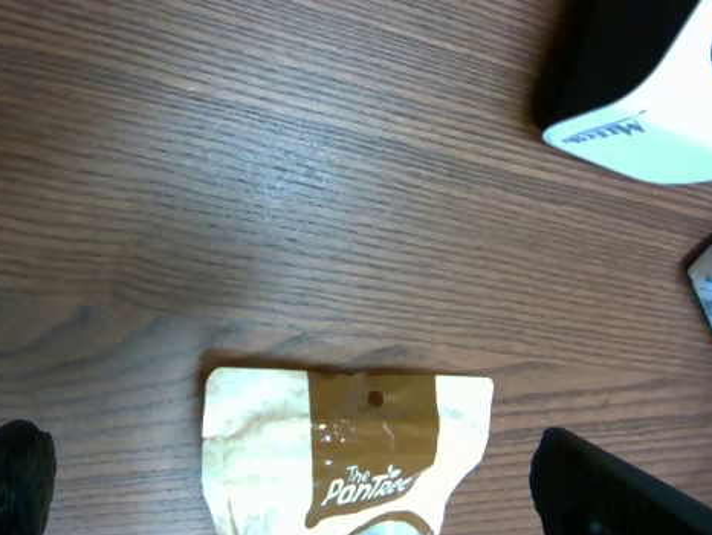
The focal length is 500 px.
Seen from my wrist camera, is the white barcode scanner above or below my line, and how far?
Up by 4.7 centimeters.
Looking down the gripper's axis, how far ahead of the tips is the white barcode scanner?
11.5 centimeters.
Should the hand be moved left or right to match up with the white barcode scanner?
Right.
